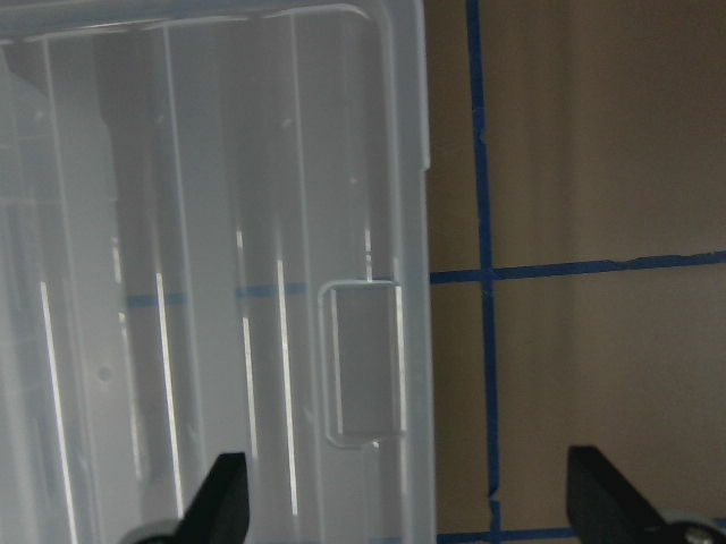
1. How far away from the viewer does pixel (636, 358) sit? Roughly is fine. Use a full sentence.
Pixel (636, 358) lies at roughly 44 centimeters from the camera.
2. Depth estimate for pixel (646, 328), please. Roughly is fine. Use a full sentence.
Relative to the camera, pixel (646, 328) sits at a depth of 44 centimeters.
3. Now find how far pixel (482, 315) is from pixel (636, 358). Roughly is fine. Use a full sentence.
The actual distance between pixel (636, 358) and pixel (482, 315) is close to 13 centimeters.
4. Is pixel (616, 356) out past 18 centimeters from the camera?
yes
